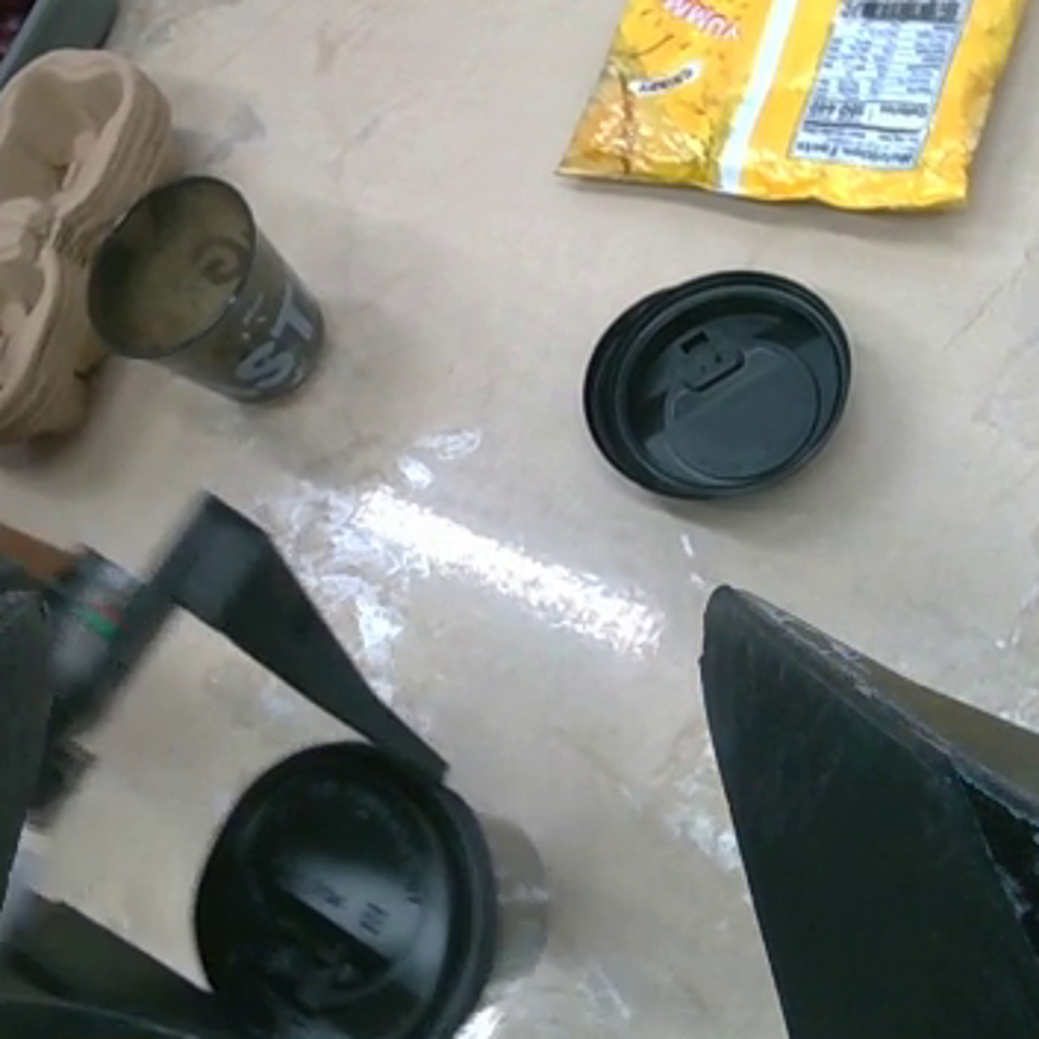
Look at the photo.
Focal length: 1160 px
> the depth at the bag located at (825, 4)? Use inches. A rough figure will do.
About 19 in.
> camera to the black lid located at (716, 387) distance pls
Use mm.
Close to 450 mm.
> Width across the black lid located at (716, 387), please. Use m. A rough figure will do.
0.10 m or so.
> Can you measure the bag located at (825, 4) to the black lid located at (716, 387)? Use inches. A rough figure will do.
~7 in
